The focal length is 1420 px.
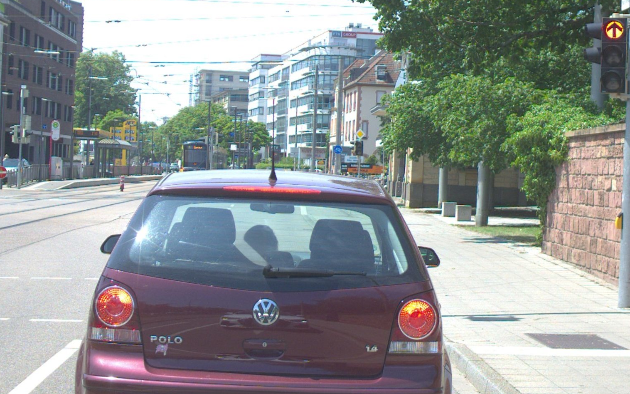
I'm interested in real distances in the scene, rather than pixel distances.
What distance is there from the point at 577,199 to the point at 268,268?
50.6 feet

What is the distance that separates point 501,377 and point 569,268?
11.3 m

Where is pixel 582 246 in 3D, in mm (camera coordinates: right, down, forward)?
(4083, 741, 21722)

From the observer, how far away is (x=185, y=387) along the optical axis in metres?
5.77

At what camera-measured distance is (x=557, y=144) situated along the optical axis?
75.4ft

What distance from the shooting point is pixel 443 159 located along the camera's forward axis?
196ft

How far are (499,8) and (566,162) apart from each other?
5.29 m

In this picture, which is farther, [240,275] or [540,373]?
[540,373]

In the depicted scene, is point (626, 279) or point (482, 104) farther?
point (482, 104)

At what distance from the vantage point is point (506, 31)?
99.0 feet

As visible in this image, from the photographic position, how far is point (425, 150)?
196 ft

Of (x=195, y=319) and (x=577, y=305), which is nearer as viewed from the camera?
(x=195, y=319)

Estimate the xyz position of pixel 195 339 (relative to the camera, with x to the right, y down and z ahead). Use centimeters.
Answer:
(-48, 57, 576)

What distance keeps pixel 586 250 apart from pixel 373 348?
16.1 metres

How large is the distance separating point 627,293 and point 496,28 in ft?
42.9

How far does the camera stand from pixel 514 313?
15.3 meters

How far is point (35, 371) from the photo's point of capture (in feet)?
32.7

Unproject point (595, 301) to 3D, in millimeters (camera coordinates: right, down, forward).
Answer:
(3286, 1216, 16713)

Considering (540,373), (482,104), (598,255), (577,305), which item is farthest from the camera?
(482,104)

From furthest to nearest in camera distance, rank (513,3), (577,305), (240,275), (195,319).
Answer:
1. (513,3)
2. (577,305)
3. (240,275)
4. (195,319)

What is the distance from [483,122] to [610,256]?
21.5 m

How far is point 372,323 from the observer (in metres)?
5.79

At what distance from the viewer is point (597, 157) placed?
21.0 metres
